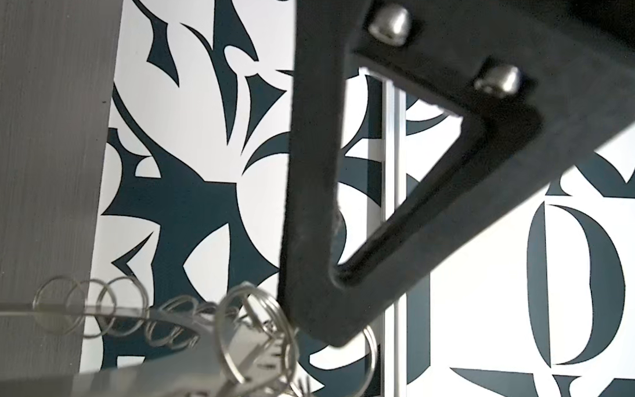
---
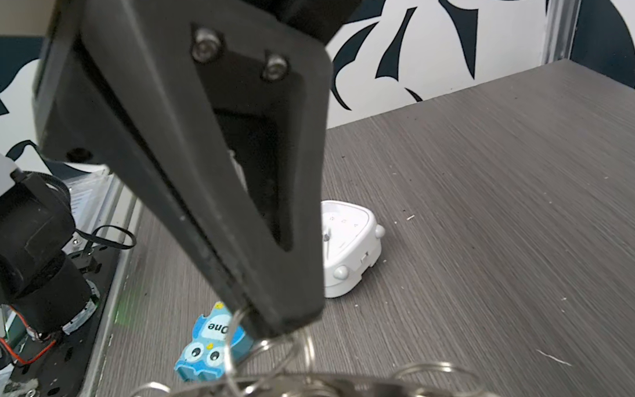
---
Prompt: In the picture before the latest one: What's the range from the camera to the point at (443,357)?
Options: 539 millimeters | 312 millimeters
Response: 539 millimeters

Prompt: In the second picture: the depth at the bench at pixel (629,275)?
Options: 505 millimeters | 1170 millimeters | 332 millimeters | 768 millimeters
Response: 332 millimeters

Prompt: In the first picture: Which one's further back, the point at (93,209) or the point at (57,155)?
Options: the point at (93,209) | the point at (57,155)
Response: the point at (93,209)

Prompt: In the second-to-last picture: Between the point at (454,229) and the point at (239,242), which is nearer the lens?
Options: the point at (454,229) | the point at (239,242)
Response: the point at (454,229)

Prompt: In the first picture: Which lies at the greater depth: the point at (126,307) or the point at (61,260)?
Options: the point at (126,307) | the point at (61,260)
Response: the point at (126,307)

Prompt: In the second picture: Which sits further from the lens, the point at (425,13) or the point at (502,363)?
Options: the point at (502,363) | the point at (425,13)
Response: the point at (425,13)

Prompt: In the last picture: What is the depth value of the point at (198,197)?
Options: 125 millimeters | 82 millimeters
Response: 82 millimeters

